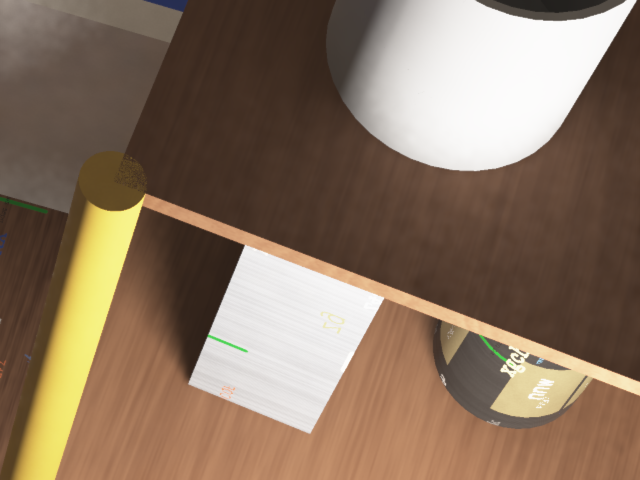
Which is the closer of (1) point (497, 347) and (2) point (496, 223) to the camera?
(2) point (496, 223)

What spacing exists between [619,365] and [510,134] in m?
0.08

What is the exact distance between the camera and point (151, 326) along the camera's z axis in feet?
3.37

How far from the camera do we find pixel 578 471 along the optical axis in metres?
1.04

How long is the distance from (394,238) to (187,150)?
0.235 ft

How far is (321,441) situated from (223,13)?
28.7cm

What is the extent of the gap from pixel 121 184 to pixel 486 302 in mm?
121

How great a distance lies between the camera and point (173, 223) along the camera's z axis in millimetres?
1051

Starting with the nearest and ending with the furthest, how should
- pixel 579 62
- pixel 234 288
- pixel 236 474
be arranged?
pixel 579 62 → pixel 234 288 → pixel 236 474

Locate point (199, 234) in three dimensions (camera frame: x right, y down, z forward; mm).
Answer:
(-53, -2, 1052)

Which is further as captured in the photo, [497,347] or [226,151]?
[497,347]

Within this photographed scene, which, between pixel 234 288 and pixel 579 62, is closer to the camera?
pixel 579 62

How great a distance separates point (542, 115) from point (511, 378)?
260 mm

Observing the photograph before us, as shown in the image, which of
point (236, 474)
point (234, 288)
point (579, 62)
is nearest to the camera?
point (579, 62)

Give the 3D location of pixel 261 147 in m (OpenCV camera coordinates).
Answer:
(-0.019, -0.030, 0.762)

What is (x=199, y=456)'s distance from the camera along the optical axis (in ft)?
3.29

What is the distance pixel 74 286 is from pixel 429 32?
0.511ft

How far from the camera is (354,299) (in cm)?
91.0

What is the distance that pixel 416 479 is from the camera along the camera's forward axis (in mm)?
1020

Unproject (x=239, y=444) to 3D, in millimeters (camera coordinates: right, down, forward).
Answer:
(-34, 87, 1009)

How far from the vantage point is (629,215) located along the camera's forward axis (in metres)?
0.78

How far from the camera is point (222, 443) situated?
1.01 metres

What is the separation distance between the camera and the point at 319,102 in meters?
0.77
